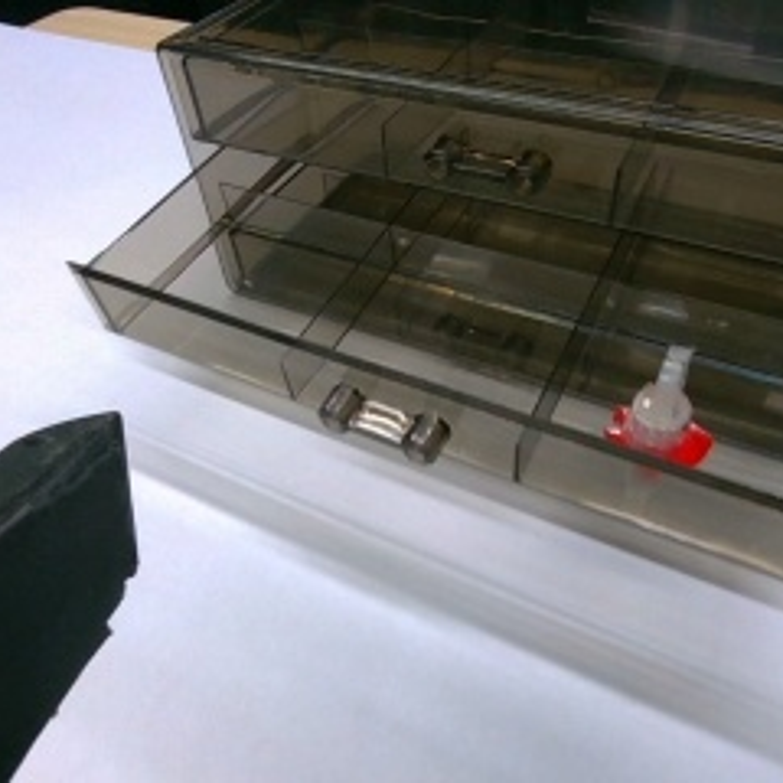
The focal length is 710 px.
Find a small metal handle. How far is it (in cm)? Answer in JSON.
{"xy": [350, 412], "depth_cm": 18.9}
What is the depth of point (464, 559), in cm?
21.1
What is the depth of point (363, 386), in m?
0.188
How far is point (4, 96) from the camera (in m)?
0.467
